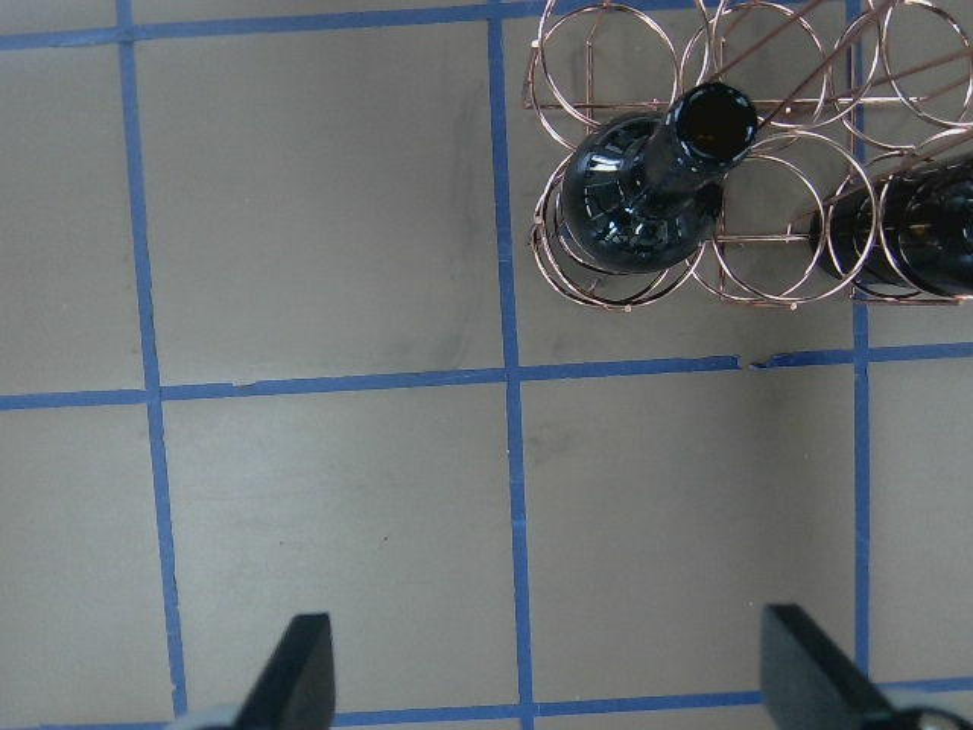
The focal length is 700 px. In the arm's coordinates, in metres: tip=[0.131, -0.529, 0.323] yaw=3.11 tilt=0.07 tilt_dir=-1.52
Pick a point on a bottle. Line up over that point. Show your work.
Bottle: at (640, 189)
Where the gripper would land: (512, 440)
Offset right in the picture ≈ 0.048 m
Offset up in the picture ≈ 0.125 m
Picture right, in the arm's axes = (cos(yaw), sin(yaw)) = (cos(3.11), sin(3.11)) = (-1.000, 0.032)
Picture up, in the arm's axes = (-sin(yaw), cos(yaw)) = (-0.032, -1.000)
Move = offset right × picture right + offset up × picture up = 0.048 × (-1.000, 0.032) + 0.125 × (-0.032, -1.000) = (-0.052, -0.123) m
New position = tip + move = (0.131, -0.529) + (-0.052, -0.123) = (0.079, -0.652) m
Distance to move = √((-0.052)² + (-0.123)²) = 0.134 m
Already lined up (within 0.02 m)? 0.134 ≥ 0.02, so no
